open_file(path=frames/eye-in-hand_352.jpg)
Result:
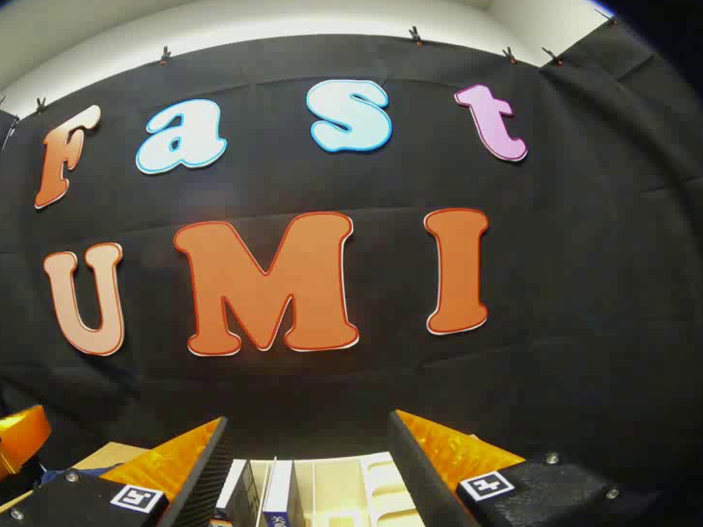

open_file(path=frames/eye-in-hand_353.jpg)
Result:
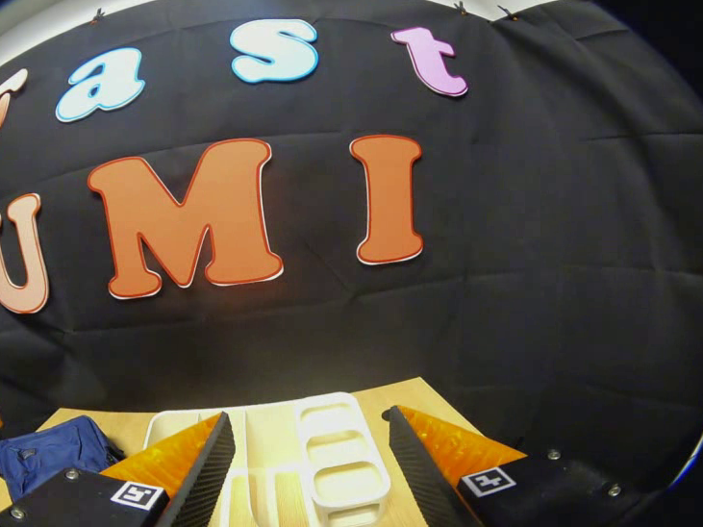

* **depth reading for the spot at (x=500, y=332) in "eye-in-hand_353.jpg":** 32.5 inches
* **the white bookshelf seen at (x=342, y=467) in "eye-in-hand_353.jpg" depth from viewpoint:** 13.2 inches
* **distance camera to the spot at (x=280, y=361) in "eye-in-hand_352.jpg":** 24.5 inches
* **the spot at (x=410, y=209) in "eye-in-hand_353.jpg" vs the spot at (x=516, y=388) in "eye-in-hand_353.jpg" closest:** the spot at (x=410, y=209) in "eye-in-hand_353.jpg"
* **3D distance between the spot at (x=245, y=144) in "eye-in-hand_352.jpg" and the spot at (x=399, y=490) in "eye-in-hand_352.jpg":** 33.1 inches
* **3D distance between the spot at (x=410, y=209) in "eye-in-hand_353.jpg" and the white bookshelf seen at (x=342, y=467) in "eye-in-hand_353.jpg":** 23.1 inches
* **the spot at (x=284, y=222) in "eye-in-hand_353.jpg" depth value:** 23.2 inches
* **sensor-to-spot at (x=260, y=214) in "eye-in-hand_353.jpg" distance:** 22.4 inches
